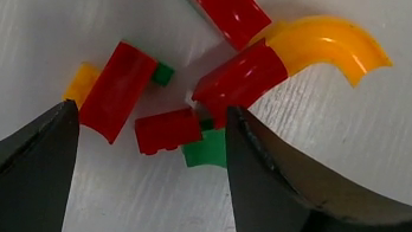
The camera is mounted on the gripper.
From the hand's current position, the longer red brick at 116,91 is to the left.
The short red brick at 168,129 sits 0.03 m from the gripper's fingertips.
